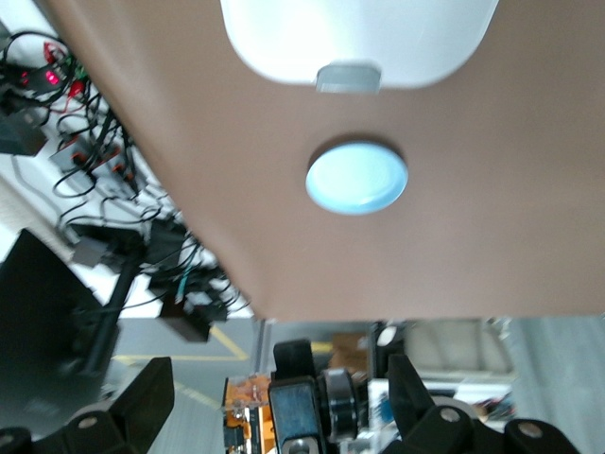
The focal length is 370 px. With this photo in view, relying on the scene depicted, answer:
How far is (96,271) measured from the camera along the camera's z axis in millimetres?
1071

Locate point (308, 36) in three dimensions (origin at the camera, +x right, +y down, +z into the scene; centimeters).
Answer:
(0.4, -17.9, 33.8)

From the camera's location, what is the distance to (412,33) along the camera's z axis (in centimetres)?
33.3

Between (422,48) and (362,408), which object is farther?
(422,48)

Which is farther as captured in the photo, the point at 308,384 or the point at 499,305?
the point at 499,305

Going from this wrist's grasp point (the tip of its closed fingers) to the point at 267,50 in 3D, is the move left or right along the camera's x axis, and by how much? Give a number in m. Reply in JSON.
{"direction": "left", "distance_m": 0.026}

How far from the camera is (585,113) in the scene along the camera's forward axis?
56.6cm

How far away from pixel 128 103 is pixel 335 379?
54.5 cm

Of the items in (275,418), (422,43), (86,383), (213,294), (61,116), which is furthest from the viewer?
(213,294)

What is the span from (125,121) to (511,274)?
0.996 metres

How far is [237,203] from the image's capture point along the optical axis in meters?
0.804

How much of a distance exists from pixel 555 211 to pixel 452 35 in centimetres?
59.7

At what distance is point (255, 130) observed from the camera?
24.94 inches

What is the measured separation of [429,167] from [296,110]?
0.896 feet

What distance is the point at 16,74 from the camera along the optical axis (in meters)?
0.572

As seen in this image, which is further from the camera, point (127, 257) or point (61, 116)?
point (127, 257)

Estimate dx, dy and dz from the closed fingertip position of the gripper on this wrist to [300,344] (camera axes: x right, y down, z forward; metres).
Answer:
(0.007, 0.043, 0.159)

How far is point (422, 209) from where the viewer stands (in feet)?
2.566

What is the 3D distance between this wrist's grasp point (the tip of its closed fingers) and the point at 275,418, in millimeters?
154

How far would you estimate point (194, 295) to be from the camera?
112.9 cm

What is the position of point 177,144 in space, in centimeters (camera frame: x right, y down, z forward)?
(-23.3, -15.4, 66.6)

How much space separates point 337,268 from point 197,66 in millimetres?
639

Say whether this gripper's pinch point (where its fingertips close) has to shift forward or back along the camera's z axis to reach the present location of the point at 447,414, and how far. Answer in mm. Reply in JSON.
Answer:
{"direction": "back", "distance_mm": 61}

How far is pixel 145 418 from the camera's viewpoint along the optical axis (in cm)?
12.3

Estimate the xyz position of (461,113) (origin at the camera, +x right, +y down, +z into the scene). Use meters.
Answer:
(0.250, -0.184, 0.578)

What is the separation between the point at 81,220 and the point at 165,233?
217 millimetres

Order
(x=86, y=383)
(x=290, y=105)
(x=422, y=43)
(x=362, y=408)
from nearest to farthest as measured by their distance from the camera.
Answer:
1. (x=362, y=408)
2. (x=422, y=43)
3. (x=290, y=105)
4. (x=86, y=383)
